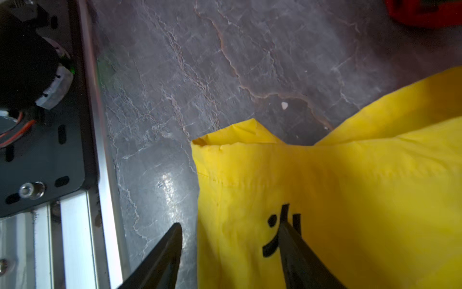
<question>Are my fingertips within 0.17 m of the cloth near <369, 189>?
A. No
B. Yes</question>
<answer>B</answer>
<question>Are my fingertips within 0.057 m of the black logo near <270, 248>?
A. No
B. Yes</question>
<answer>B</answer>
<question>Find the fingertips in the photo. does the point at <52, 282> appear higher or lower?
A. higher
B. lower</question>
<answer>B</answer>
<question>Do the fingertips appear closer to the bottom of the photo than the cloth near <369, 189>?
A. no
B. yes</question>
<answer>B</answer>
